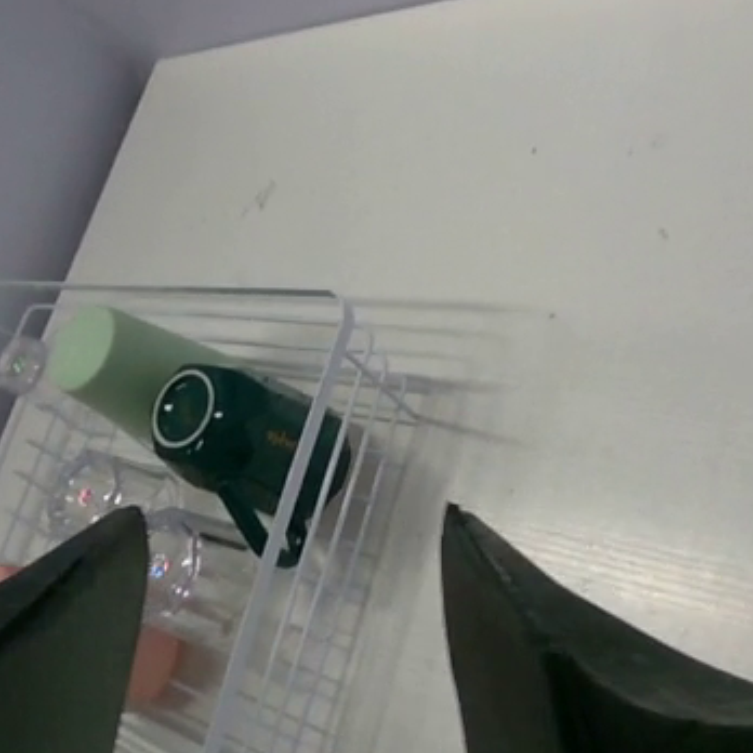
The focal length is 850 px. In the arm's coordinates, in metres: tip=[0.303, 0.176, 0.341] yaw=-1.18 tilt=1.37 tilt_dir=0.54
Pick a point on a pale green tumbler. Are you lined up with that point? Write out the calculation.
Pale green tumbler: at (113, 358)
Where the gripper would land if it went straight down: (741, 711)
Error right in the picture ≈ -0.281 m
Error up in the picture ≈ 0.210 m
Picture right, in the arm's axes = (cos(yaw), sin(yaw)) = (cos(-1.18), sin(-1.18)) = (0.381, -0.925)
Picture up, in the arm's axes = (-sin(yaw), cos(yaw)) = (0.925, 0.381)
Move = error right · picture right + error up · picture up = -0.281 · (0.381, -0.925) + 0.210 · (0.925, 0.381) = (0.087, 0.340) m
Target = tip + move = (0.303, 0.176) + (0.087, 0.340) = (0.390, 0.516) m
Length of the move = √(0.087² + 0.340²) = 0.351 m
Lined up (within 0.02 m)? 0.351 ≥ 0.02, so no
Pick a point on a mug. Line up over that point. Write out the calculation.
Mug: at (228, 423)
Where the gripper would land if it went straight down: (741, 711)
Error right in the picture ≈ -0.207 m
Error up in the picture ≈ 0.156 m
Picture right, in the arm's axes = (cos(yaw), sin(yaw)) = (cos(-1.18), sin(-1.18)) = (0.381, -0.925)
Picture up, in the arm's axes = (-sin(yaw), cos(yaw)) = (0.925, 0.381)
Move = error right · picture right + error up · picture up = -0.207 · (0.381, -0.925) + 0.156 · (0.925, 0.381) = (0.065, 0.251) m
Target = tip + move = (0.303, 0.176) + (0.065, 0.251) = (0.368, 0.427) m
Length of the move = √(0.065² + 0.251²) = 0.259 m
Lined up before moving (within 0.02 m)? 0.259 ≥ 0.02, so no
